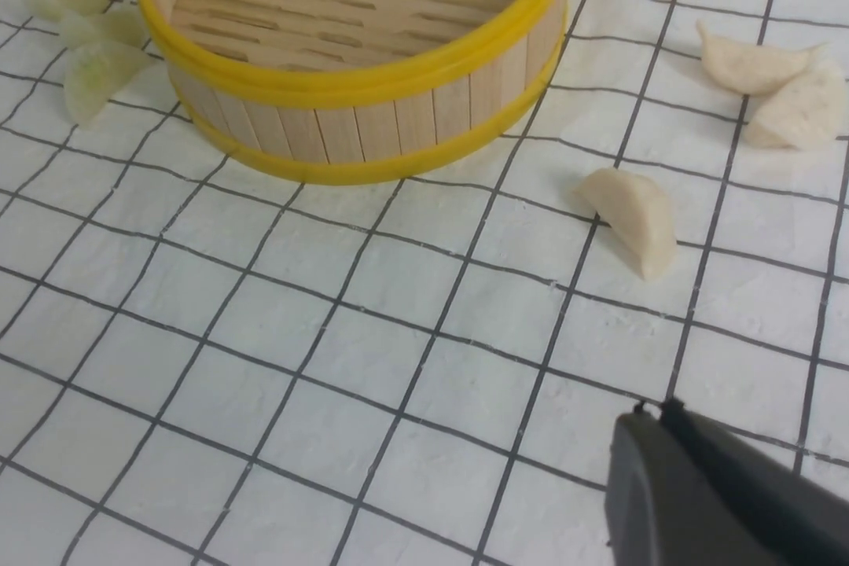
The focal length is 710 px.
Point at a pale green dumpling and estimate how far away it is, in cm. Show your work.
Pixel: (107, 61)
Endpoints: (65, 102), (124, 45)
Apparent size = sqrt((124 - 65)**2 + (102 - 45)**2) = 82 px
Physical size ~ 5.0 cm
Depth = focal length * physical size / apparent size = 710 * 5.0 / 82 = 43.3 cm
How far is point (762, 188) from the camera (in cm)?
33.1
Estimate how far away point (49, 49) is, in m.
0.458
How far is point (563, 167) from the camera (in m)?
0.352
